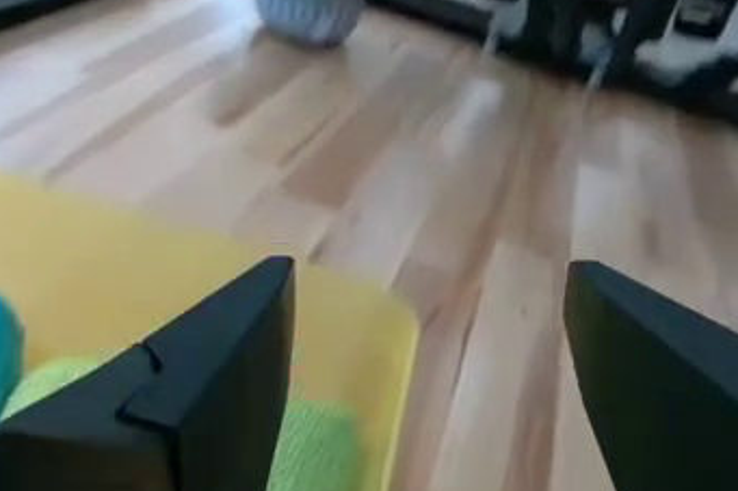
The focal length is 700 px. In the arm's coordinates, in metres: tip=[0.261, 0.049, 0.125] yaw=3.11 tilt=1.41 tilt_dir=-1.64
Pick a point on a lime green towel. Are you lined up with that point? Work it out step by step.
Lime green towel: at (314, 476)
Where the gripper would land, going straight down: below the image
Offset right in the image ≈ -0.006 m
Offset up in the image ≈ 0.040 m
Image right, in the arm's axes = (cos(yaw), sin(yaw)) = (cos(3.11), sin(3.11)) = (-1.000, 0.032)
Image up, in the arm's axes = (-sin(yaw), cos(yaw)) = (-0.032, -1.000)
Move = offset right × image right + offset up × image up = -0.006 × (-1.000, 0.032) + 0.040 × (-0.032, -1.000) = (0.005, -0.040) m
Target = tip + move = (0.261, 0.049) + (0.005, -0.040) = (0.266, 0.009) m
Length of the move = √(0.005² + (-0.040)²) = 0.040 m
Lined up (within 0.02 m)? 0.040 ≥ 0.02, so no
